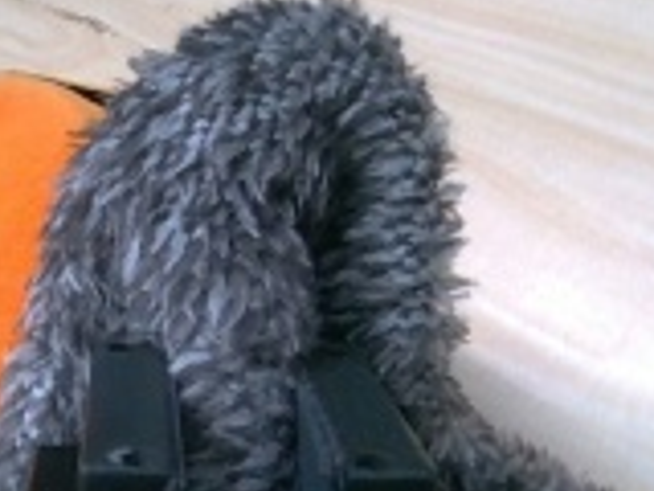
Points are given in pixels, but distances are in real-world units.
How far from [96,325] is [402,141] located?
0.039 m

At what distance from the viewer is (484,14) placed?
31.1 cm

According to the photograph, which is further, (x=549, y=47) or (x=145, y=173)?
(x=549, y=47)

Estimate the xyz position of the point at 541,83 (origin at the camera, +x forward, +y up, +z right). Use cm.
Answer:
(28.0, 4.6, 5.9)

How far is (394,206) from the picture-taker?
0.331 ft

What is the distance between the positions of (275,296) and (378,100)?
0.025 m

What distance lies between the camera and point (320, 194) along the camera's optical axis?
98 millimetres

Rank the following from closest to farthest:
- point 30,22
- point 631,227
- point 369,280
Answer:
point 369,280 < point 631,227 < point 30,22

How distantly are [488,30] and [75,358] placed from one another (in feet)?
0.793

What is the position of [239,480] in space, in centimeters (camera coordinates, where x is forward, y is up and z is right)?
(8.1, -2.2, -0.8)

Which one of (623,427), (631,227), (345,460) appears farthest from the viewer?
(631,227)

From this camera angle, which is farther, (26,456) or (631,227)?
(631,227)

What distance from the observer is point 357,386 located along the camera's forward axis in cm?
8.7

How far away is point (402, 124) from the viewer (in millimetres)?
102

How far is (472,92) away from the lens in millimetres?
286

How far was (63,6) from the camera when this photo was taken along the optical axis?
1.352 ft

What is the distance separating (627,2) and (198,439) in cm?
24.9

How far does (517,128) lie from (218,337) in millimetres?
198

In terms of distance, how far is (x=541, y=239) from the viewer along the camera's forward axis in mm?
241

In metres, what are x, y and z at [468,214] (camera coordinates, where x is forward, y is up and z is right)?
(0.253, 0.008, 0.036)

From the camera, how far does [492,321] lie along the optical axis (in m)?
0.227

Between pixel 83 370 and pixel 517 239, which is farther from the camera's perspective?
pixel 517 239
